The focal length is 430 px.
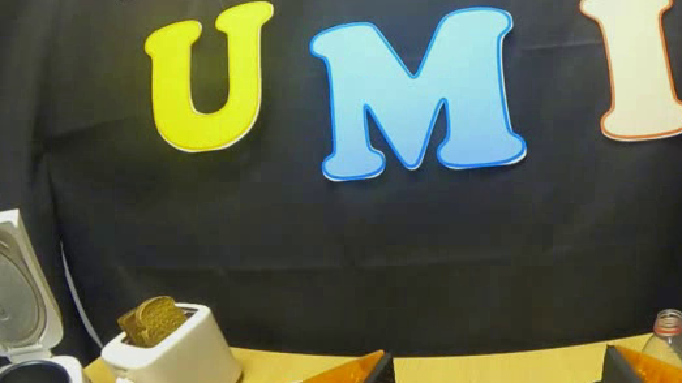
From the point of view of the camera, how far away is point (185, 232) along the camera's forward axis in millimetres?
857

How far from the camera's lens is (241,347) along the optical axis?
85.2cm

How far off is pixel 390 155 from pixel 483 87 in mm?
201

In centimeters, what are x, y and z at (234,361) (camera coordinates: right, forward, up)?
(-22.2, 70.2, -34.1)

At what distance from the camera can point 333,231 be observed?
75.2cm

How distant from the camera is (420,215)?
69.5 cm

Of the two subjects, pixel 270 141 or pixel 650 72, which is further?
pixel 270 141

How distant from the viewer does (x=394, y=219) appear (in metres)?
0.711

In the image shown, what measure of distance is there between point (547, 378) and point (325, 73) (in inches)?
26.81

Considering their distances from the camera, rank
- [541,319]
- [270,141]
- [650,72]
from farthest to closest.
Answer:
[270,141] → [541,319] → [650,72]

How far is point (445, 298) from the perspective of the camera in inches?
27.51

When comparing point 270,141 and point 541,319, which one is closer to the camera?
point 541,319

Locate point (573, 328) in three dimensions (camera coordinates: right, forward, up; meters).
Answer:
(0.392, 0.626, -0.289)

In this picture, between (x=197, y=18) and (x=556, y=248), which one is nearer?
(x=556, y=248)

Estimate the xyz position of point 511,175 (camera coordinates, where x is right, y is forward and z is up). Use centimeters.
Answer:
(27.4, 63.6, 3.0)

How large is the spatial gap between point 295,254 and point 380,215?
0.189m

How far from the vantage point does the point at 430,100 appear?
0.668 m

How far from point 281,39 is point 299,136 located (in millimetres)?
211

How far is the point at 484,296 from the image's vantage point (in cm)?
67.4

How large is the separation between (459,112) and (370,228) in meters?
0.270

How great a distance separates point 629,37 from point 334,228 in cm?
64.2

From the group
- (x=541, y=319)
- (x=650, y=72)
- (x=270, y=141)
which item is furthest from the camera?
(x=270, y=141)

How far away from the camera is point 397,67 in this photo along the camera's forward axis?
2.234 ft
